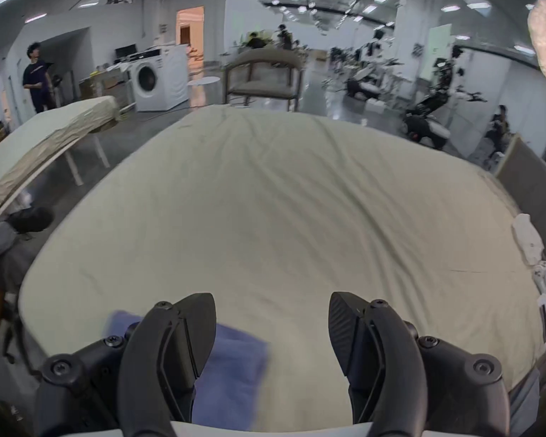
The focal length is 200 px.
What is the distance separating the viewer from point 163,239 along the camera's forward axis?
38.7cm

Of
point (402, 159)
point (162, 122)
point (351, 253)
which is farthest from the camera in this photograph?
point (162, 122)

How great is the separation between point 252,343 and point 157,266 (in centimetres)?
22.6

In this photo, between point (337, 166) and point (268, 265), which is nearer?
point (268, 265)

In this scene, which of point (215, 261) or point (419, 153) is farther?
point (419, 153)

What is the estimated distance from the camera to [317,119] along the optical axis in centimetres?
91.1

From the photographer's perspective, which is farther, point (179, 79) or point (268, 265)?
point (179, 79)

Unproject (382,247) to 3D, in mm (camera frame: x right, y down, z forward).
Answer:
(248, 70, 413)

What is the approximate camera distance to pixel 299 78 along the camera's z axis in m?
1.259

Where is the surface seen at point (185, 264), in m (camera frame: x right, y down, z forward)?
(-0.165, 0.088, 0.355)

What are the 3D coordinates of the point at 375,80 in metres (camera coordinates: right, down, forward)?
(2.092, -2.767, 3.083)

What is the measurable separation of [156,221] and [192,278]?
0.178 metres

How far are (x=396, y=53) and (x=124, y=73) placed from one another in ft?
20.276

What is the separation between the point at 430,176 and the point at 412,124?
80.69 inches

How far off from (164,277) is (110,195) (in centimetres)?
34.8

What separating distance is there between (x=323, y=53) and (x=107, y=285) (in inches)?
303.15

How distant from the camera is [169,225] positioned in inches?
16.25

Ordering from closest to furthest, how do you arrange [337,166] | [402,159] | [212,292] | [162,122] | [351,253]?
[212,292], [351,253], [337,166], [402,159], [162,122]

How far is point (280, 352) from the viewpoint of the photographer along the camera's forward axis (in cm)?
26.7

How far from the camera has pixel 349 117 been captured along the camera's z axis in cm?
247.6

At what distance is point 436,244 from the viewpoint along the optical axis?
16.88 inches

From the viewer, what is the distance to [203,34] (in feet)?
14.730

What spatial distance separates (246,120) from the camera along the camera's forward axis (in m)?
0.823
